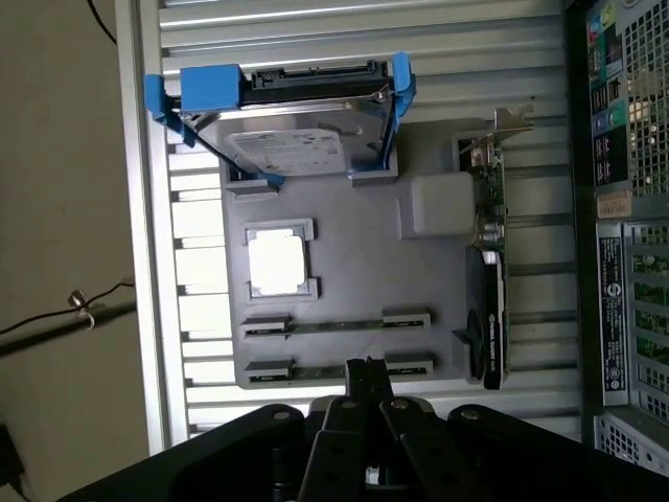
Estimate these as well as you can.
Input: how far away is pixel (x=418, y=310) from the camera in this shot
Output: 32.7 centimeters
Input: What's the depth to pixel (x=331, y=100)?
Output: 18.3 centimeters
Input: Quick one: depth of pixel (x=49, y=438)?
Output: 124.8 centimeters
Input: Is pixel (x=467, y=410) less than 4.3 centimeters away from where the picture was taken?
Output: No
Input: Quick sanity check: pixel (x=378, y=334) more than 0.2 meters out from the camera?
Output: Yes
